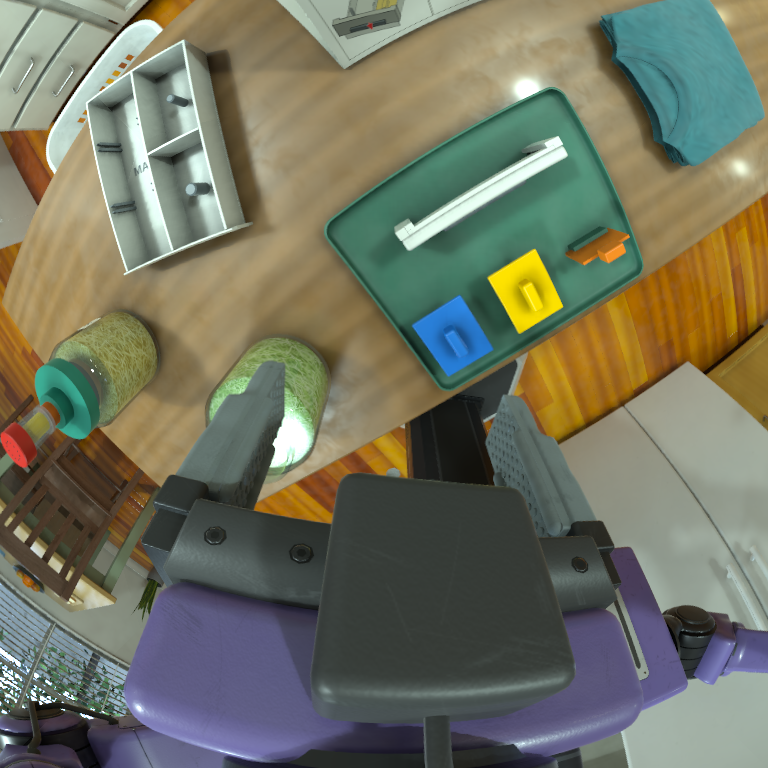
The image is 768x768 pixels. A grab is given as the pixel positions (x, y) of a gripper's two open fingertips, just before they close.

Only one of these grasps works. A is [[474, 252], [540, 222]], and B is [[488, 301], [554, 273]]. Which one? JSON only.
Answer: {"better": "B", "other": "misses"}

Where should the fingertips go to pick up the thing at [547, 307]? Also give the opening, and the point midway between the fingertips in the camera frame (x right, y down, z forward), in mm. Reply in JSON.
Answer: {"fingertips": [[492, 309], [554, 271]], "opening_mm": 80, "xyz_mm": [146, -98, 347]}

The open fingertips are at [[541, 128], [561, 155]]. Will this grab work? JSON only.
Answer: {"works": false, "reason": "off_balance"}

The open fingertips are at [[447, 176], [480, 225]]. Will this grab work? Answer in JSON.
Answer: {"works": true}

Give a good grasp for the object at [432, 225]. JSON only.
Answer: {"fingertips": [[468, 174], [490, 208]]}

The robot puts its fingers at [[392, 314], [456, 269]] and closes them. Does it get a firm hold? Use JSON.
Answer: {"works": false, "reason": "misses"}

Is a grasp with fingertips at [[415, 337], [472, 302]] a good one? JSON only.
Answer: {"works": true}

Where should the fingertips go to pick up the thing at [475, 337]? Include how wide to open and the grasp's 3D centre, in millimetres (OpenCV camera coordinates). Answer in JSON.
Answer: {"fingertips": [[421, 352], [484, 312]], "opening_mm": 80, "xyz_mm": [72, -54, 374]}

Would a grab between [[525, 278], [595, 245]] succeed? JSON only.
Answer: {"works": false, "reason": "finger_hits_object"}

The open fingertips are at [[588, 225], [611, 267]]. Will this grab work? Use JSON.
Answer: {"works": true}

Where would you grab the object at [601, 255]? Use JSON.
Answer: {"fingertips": [[567, 265], [629, 229]]}

